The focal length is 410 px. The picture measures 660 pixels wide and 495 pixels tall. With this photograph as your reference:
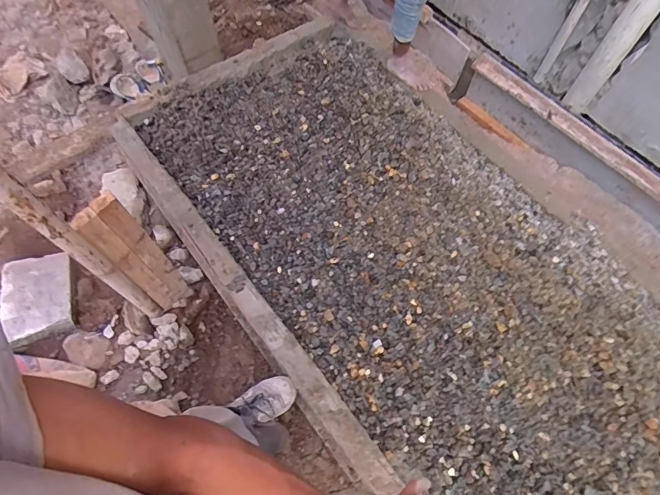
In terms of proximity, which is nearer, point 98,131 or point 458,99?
point 98,131

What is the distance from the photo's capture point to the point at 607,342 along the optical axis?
3.931 feet

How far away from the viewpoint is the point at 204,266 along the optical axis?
1.316 meters

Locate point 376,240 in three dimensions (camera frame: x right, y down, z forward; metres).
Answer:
(0.156, -0.025, 1.380)

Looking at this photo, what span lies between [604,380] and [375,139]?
41.13 inches

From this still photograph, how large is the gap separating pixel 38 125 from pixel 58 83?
0.259 metres

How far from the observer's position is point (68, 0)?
2.062 m

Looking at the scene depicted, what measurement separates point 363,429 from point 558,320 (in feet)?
2.191

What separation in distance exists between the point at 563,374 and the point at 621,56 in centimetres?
122.2

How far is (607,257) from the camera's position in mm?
1344

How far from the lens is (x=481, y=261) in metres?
1.337

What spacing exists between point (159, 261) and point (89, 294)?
394 millimetres

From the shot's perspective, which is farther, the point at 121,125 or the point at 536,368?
the point at 121,125

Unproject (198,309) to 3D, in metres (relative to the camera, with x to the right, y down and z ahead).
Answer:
(-0.443, 0.208, 1.401)

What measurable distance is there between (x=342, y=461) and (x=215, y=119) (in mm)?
1255

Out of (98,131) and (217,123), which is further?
(98,131)

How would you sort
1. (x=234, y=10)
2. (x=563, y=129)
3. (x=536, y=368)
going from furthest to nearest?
(x=234, y=10)
(x=563, y=129)
(x=536, y=368)

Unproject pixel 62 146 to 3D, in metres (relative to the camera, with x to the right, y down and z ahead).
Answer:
(-1.140, -0.431, 1.769)

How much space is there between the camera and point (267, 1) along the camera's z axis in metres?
1.890

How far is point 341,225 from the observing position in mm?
1411

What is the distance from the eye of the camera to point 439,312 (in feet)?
4.170

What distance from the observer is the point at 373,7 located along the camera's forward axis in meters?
2.035

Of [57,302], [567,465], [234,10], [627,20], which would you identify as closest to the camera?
[567,465]
